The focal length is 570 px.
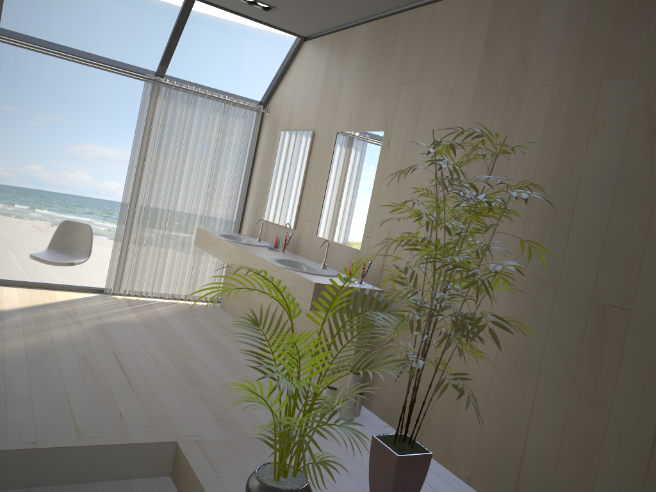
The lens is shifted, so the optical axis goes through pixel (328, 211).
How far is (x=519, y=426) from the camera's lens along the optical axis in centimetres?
270

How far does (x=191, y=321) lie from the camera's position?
5005 millimetres

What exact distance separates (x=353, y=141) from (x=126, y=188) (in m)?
2.28

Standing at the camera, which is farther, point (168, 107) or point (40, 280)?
point (40, 280)

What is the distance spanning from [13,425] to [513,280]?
2.47 metres

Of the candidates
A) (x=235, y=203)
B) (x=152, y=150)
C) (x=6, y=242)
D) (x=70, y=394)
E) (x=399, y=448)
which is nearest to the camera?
(x=399, y=448)

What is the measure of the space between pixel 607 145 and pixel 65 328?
370cm

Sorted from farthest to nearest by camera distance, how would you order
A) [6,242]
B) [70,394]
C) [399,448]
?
[6,242] → [70,394] → [399,448]

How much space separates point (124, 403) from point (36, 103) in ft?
42.7

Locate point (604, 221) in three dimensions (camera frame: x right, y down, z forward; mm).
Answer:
(1219, 44, 2501)

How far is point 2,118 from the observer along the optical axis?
13621mm

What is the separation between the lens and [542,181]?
9.24 feet

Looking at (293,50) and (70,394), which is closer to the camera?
(70,394)

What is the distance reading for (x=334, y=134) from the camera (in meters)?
4.64

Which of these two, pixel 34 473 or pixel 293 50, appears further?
pixel 293 50

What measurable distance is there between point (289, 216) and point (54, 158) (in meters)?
11.4

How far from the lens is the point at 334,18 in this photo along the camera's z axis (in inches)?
183

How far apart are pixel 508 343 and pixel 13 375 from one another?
8.73ft

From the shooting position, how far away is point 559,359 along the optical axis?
2580mm

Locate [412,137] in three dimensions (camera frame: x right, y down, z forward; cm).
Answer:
(56, -49, 375)

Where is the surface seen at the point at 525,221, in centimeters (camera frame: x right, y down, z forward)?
(100, 5, 286)

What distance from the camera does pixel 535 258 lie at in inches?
109

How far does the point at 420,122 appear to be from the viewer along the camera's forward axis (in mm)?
3710
